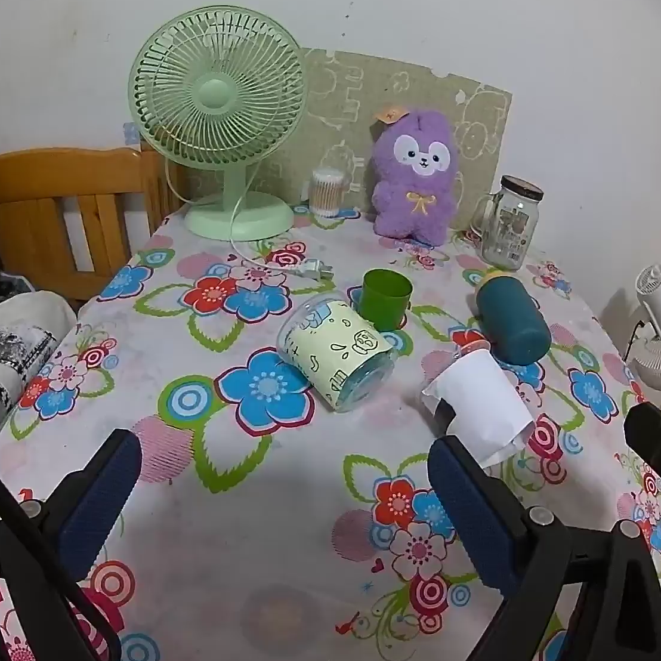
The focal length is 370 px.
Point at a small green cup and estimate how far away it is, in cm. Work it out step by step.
Position in the image: (386, 298)
Opposite edges: (360, 294), (407, 306)
Size in pixels = √((407 - 360)² + (306 - 294)²) = 49 px
Physical size ≈ 4.9 cm
Depth = focal length · physical size / size in pixels = 370 · 4.9 / 49 = 37.0 cm
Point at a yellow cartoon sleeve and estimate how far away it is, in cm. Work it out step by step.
Position in the image: (338, 354)
Opposite edges: (305, 376), (362, 318)
Size in pixels = √((362 - 305)² + (376 - 318)²) = 81 px
Physical size ≈ 6.2 cm
Depth = focal length · physical size / size in pixels = 370 · 6.2 / 81 = 28.3 cm
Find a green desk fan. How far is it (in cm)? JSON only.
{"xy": [219, 118], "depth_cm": 36.7}
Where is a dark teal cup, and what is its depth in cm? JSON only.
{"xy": [514, 321], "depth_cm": 32.8}
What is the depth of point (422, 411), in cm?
29.3
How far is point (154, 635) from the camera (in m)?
0.15
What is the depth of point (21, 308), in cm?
53.5
